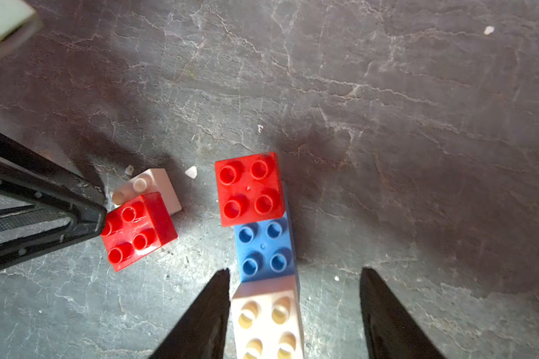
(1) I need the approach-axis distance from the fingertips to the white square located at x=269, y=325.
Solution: 0.4 inches
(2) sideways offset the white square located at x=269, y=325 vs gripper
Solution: 0.4 inches left
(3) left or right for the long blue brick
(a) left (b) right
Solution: (a)
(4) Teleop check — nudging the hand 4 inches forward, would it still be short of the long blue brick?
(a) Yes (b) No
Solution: (b)
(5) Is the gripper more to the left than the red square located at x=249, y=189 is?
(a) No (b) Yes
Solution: (a)
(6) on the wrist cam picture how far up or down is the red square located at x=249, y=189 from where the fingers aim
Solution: 0.4 inches up
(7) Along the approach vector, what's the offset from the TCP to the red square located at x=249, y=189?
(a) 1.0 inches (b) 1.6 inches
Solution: (b)
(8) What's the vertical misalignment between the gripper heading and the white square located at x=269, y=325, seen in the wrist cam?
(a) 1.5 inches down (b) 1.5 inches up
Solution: (a)
